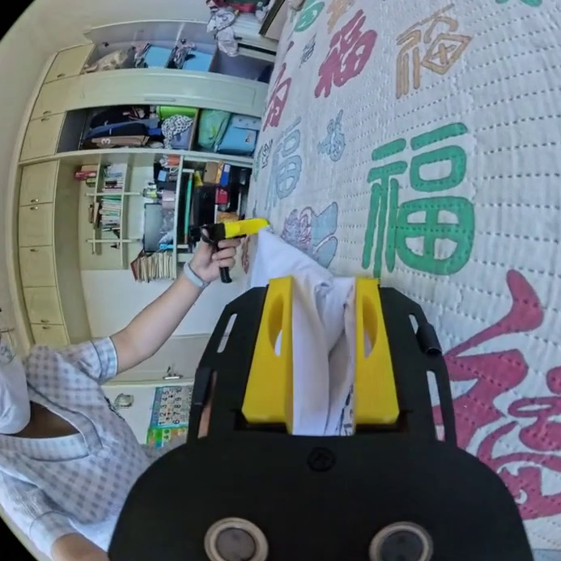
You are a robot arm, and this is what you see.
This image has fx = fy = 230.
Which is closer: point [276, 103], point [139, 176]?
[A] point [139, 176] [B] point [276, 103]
[B] point [276, 103]
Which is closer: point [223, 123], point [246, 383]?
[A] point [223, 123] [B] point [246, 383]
[B] point [246, 383]
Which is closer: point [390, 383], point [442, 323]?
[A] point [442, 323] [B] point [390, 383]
[B] point [390, 383]
